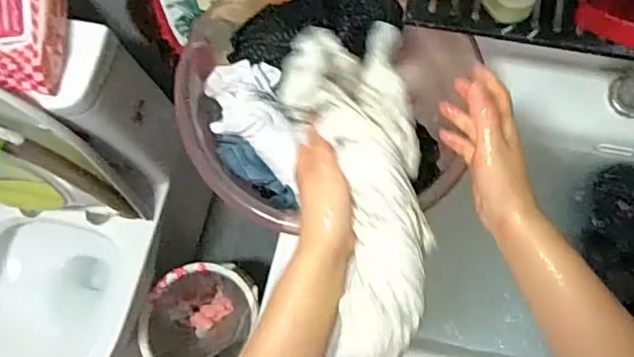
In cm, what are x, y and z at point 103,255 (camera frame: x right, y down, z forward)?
(-47.3, 17.2, 125.3)

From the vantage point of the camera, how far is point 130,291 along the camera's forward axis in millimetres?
1108

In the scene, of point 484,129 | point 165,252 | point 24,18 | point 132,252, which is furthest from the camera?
point 165,252

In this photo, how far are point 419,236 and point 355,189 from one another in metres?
0.062

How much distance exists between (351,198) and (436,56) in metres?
0.311

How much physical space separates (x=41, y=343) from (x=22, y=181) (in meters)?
0.358

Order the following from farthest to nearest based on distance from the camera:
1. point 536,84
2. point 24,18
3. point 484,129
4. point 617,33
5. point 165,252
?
point 165,252 > point 24,18 > point 536,84 > point 617,33 > point 484,129

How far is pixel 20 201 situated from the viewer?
113.4cm

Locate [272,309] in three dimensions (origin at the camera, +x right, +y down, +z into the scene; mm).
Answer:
(-33, 99, 412)

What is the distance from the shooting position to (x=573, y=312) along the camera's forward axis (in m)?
0.387

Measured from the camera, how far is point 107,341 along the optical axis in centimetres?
109.6

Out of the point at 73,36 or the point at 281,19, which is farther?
the point at 73,36

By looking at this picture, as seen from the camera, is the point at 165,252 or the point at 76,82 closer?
the point at 76,82

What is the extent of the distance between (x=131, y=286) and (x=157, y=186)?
204 millimetres

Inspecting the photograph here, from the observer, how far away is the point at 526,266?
1.347 ft

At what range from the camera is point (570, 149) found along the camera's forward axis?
0.711 m

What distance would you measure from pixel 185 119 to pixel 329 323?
0.937 ft

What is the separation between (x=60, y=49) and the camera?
829mm

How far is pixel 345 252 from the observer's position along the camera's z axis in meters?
0.428

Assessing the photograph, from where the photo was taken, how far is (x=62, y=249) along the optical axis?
4.039 feet

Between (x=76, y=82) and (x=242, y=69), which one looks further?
(x=76, y=82)

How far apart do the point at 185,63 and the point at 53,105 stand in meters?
0.323

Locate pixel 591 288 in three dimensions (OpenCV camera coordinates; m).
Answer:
(0.206, 0.083, 0.387)
